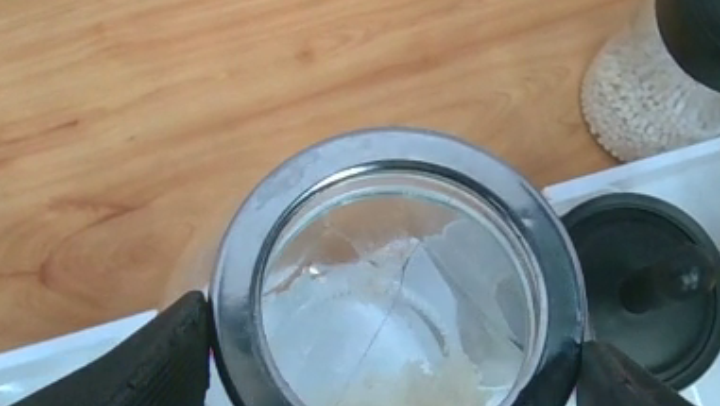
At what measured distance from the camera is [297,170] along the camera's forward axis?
0.493ft

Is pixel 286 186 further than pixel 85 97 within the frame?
No

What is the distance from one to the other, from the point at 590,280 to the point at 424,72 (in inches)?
6.53

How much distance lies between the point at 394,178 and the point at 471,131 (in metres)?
0.218

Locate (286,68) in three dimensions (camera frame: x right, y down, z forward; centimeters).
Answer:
(-3.2, -5.9, 36.7)

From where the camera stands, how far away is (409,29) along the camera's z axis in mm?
375

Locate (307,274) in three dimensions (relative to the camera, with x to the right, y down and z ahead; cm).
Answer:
(-0.9, 1.3, 15.0)

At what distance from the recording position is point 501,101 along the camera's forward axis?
1.210 feet

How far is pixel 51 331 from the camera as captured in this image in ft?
1.092

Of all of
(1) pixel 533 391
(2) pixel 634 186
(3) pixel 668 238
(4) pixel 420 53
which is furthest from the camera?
(4) pixel 420 53

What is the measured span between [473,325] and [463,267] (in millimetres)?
11

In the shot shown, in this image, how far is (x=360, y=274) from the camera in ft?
0.495

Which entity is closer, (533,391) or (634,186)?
(533,391)

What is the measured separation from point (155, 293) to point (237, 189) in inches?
2.15

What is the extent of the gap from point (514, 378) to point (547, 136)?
23.7 cm

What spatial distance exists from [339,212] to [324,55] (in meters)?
0.227

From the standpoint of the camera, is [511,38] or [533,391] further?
[511,38]

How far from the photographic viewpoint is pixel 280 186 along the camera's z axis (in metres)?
0.149

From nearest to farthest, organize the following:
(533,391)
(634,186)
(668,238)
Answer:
(533,391) < (668,238) < (634,186)

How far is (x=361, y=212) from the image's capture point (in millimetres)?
153

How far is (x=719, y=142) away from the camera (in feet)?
1.065

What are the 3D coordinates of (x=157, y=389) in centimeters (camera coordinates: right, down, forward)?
(-2.7, 2.6, 11.2)

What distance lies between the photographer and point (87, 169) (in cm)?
35.1
